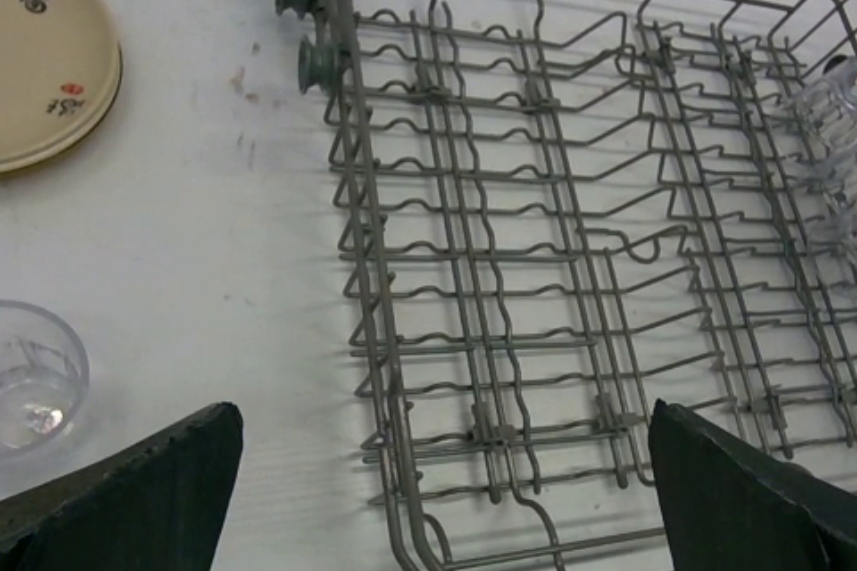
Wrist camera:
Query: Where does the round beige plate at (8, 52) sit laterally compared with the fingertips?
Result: 23.5 cm to the left
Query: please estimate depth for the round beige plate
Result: 36.0 cm
